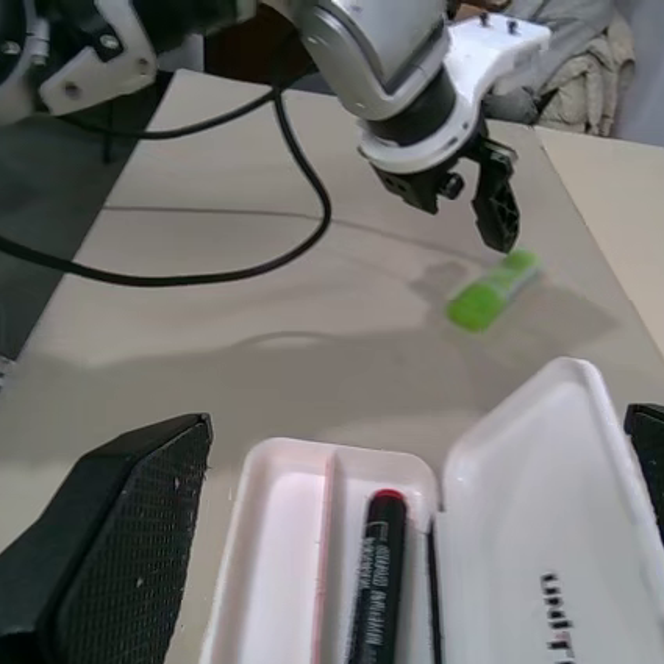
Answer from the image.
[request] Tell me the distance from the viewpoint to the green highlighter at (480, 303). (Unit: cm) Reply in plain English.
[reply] Measured from the camera, the green highlighter at (480, 303) is 41.3cm away.
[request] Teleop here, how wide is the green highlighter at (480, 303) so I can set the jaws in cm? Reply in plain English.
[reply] The width of the green highlighter at (480, 303) is 2.6cm.
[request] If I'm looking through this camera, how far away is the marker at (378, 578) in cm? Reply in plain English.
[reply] In this image, the depth of the marker at (378, 578) is roughly 25.0cm.
